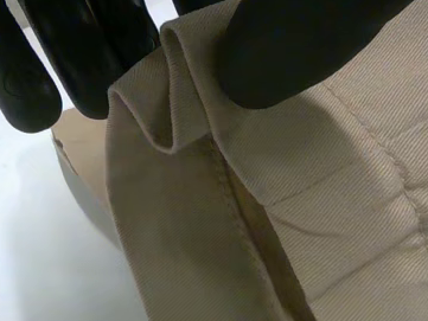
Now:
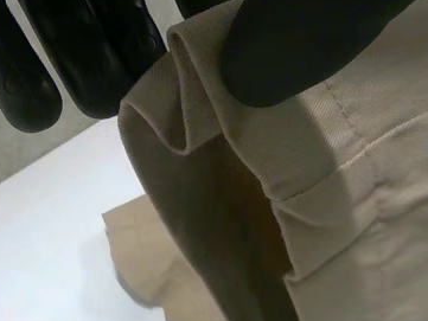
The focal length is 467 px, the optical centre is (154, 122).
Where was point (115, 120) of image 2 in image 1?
hidden
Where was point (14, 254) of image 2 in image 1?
out of view
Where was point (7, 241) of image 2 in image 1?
out of view
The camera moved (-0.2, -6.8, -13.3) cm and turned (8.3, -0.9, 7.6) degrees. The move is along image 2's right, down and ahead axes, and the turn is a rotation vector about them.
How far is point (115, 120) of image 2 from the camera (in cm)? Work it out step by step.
Same point in image 1: hidden, so can't triangulate
Depth: about 84.6 cm
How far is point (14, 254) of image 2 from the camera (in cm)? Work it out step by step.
Same point in image 1: out of view, so can't triangulate
Depth: about 60.3 cm
